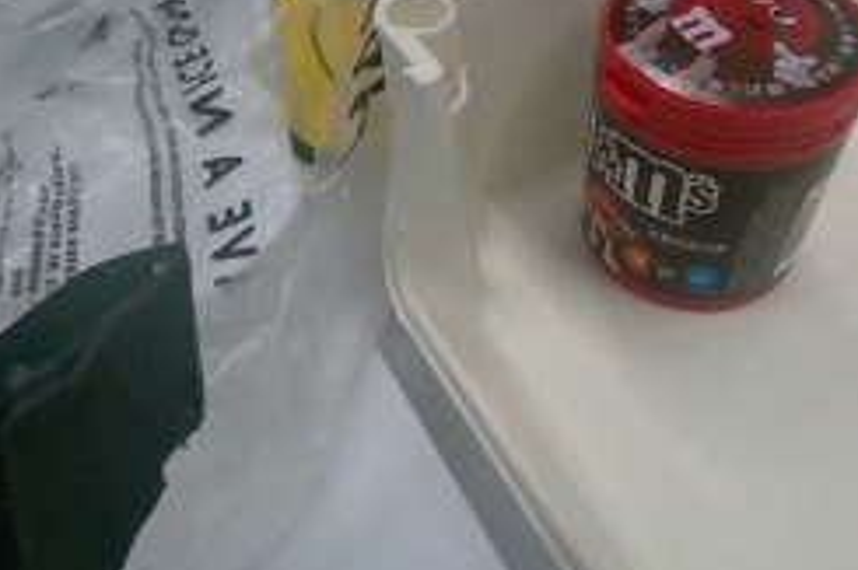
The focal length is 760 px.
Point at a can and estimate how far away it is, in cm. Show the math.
Pixel: (719, 141)
Endpoints: (592, 118), (842, 147)
Size in pixels = √((842 − 592)² + (147 − 118)²) = 252 px
Physical size ≈ 5.8 cm
Depth = focal length × physical size ÷ size in pixels = 760 × 5.8 ÷ 252 = 17.5 cm
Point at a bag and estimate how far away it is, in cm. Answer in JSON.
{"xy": [1, 110], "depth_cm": 24.9}
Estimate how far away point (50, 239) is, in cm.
23.5
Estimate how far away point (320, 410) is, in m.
0.163
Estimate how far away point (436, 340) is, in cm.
18.2
